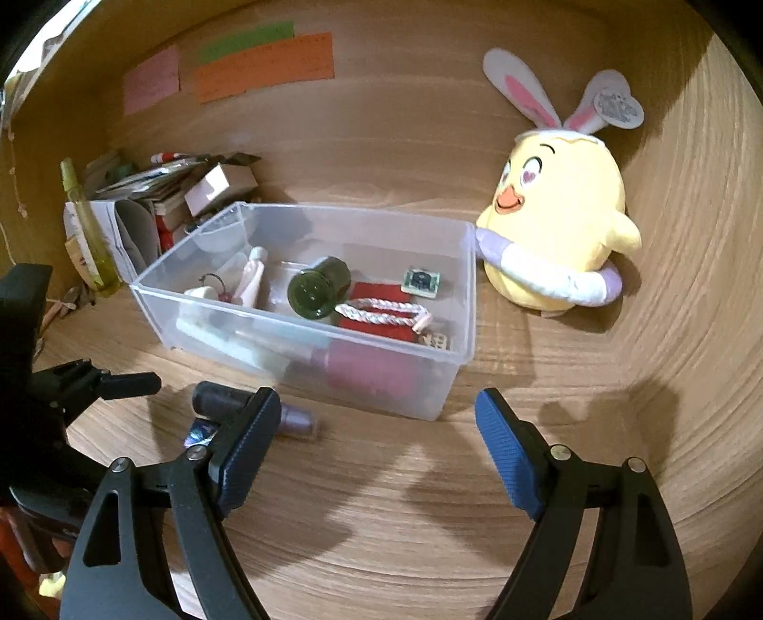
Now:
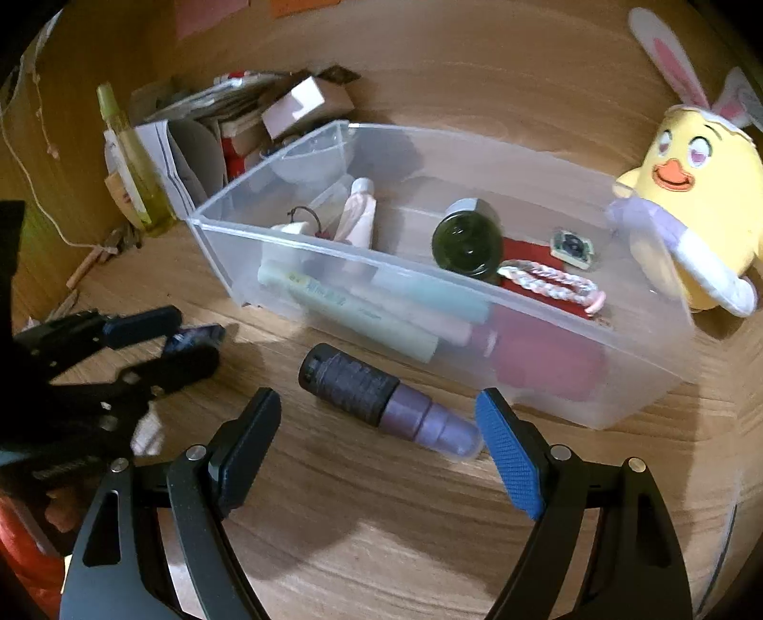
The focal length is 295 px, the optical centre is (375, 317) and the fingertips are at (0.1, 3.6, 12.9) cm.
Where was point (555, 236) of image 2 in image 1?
[406, 275]
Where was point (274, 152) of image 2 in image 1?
[194, 228]
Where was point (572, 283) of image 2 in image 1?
[407, 310]
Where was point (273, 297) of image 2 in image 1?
[189, 341]
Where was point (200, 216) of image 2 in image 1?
[138, 284]
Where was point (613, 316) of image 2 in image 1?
[449, 331]
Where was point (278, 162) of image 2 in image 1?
[197, 237]
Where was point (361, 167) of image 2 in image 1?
[259, 237]
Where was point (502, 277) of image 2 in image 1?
[338, 313]
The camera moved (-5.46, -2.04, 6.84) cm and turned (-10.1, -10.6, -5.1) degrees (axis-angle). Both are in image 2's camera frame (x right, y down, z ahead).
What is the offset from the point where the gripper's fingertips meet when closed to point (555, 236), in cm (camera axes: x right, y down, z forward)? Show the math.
Match in image 1: (406, 275)
Lens distortion: too large to triangulate
Depth ≈ 19.8 cm
Right of the camera ≈ 14.4 cm
Down from the camera ≈ -6.5 cm
From the fingertips = (right, down, depth) − fingertips = (14.4, -6.5, 19.8) − (0.1, 3.6, 12.9) = (14.3, -10.1, 6.9) cm
Between the fingers? no
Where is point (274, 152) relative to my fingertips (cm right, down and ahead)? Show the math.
Match in image 1: (194, 228)
Lens distortion: too large to triangulate
Depth ≈ 24.2 cm
Right of the camera ≈ -9.8 cm
Down from the camera ≈ -16.0 cm
From the fingertips = (right, down, depth) − fingertips = (-9.8, -16.0, 24.2) − (0.1, 3.6, 12.9) = (-9.9, -19.6, 11.3) cm
Between the fingers? no
